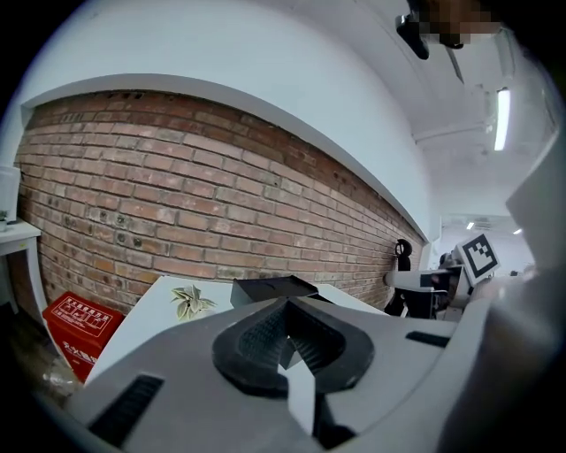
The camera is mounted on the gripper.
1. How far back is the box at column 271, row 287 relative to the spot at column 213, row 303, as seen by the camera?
approximately 12.9 centimetres
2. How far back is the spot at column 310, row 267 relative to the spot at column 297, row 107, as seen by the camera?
approximately 24.2 centimetres
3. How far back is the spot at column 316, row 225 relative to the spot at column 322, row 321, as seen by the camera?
approximately 59.8 centimetres
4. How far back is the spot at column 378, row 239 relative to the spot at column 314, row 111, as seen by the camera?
approximately 52.8 centimetres
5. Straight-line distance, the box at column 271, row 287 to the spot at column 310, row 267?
approximately 33.3 centimetres
